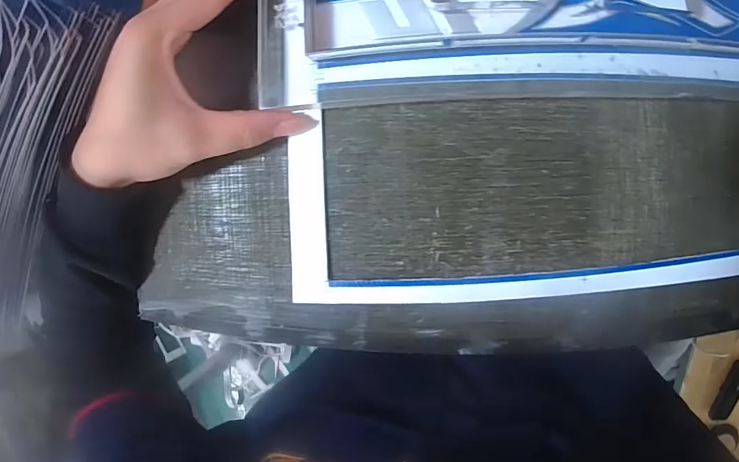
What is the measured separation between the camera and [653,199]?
0.637 ft

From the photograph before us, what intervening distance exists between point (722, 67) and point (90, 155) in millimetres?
338

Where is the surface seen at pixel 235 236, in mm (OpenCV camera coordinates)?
(-75, 4, 233)

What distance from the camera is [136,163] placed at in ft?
0.62

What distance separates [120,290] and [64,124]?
0.11 m

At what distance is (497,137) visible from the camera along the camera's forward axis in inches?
8.03

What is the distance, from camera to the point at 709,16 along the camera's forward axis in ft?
0.53

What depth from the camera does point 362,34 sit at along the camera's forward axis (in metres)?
0.20

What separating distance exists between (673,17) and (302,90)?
0.21m

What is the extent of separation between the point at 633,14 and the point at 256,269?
25.0 centimetres

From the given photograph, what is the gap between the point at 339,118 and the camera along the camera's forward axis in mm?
215

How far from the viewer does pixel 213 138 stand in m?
0.20

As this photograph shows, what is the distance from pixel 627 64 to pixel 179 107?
0.711ft

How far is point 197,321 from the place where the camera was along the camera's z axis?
248 mm

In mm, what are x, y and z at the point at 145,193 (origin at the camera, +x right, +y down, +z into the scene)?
(-125, -18, 214)

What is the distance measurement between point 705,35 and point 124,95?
30.5 cm

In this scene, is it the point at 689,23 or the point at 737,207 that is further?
the point at 737,207

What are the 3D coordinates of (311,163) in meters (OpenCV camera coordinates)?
(-0.030, -0.035, 0.219)

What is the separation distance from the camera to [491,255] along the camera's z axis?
0.21m
